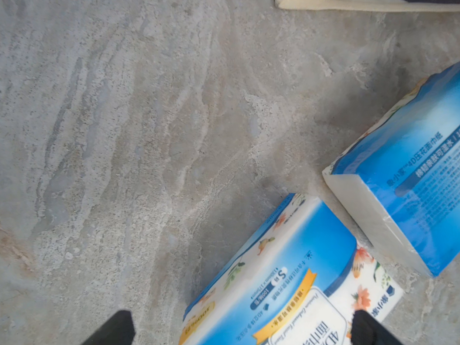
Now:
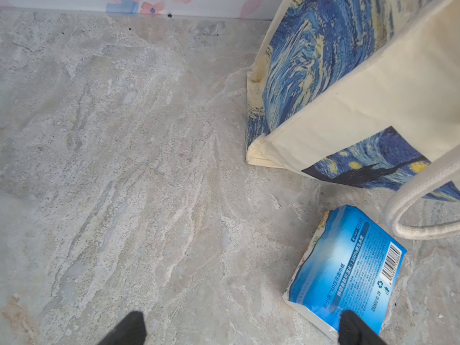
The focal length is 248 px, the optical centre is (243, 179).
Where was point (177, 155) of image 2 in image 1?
[169, 6]
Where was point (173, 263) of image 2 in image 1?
[185, 165]
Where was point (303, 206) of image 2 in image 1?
[369, 68]
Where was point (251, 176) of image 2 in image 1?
[286, 27]
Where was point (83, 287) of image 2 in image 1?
[74, 202]
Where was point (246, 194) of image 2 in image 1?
[279, 59]
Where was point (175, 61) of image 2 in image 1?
out of view
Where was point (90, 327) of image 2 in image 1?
[94, 248]
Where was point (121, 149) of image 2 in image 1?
[83, 7]
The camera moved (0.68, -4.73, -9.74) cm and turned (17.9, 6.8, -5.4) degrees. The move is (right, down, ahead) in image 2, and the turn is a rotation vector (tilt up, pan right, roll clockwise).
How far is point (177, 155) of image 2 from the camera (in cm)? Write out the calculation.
Match in image 1: (169, 6)
Lens distortion: small, but non-square pixels can throw off triangulation
Estimated depth ≈ 35.0 cm
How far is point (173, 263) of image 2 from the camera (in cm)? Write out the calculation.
Match in image 1: (185, 165)
Lens distortion: small, but non-square pixels can throw off triangulation
Estimated depth ≈ 30.5 cm
